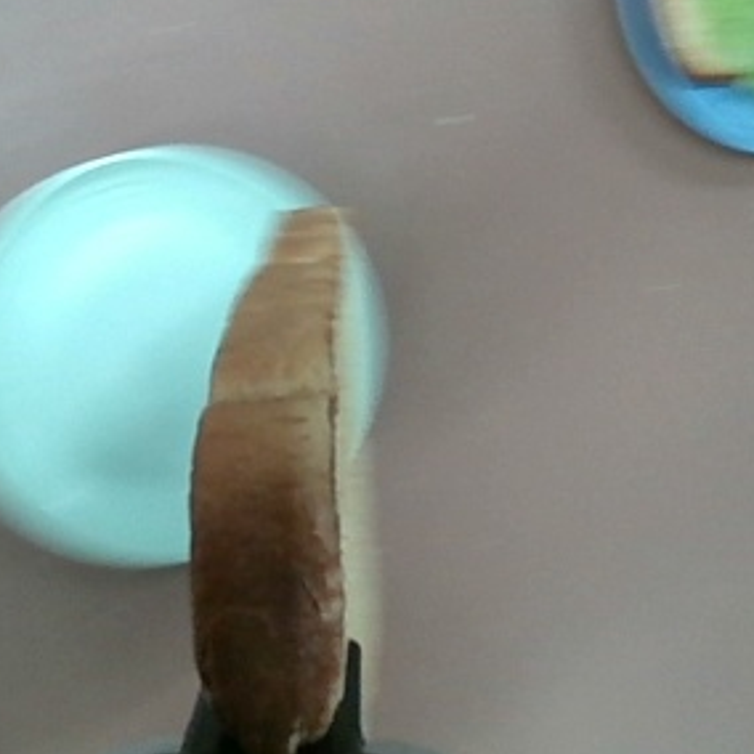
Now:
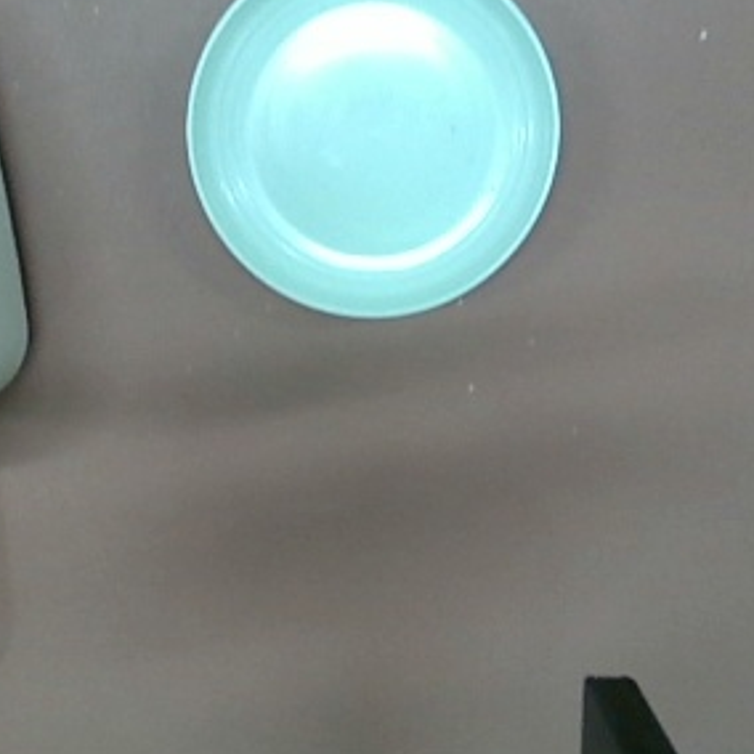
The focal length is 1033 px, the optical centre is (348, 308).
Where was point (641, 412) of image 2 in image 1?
[537, 501]
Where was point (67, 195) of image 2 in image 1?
out of view
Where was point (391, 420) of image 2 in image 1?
hidden
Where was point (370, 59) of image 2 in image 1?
[129, 279]
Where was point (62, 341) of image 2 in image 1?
out of view
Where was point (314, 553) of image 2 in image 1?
out of view
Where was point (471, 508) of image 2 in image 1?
[416, 668]
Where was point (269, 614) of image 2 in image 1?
out of view
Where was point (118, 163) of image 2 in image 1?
out of view
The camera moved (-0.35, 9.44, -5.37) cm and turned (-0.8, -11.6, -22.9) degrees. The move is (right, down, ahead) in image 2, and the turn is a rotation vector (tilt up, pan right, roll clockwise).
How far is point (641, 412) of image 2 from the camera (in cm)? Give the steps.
In image 1: (537, 501)
Lens distortion: small
Corrected for the turn = (537, 501) rotated by (0.8, 11.6, 22.9) degrees = (663, 600)
Parallax in y = 600 - 412 = 188 px
Pixels from centre = 600 - 308 = 292 px
Depth = (focal length × move down - pixels from centre × move ahead) / parallax = (1033 × 9.44 - 292 × (-5.37)) / 188 = (9751.52 - (-1568.04)) / 188 = 11319.56 / 188 = 60.2 cm
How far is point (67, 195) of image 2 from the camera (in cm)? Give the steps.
In image 1: out of view, so can't triangulate
Depth by eye ≈ 58.4 cm
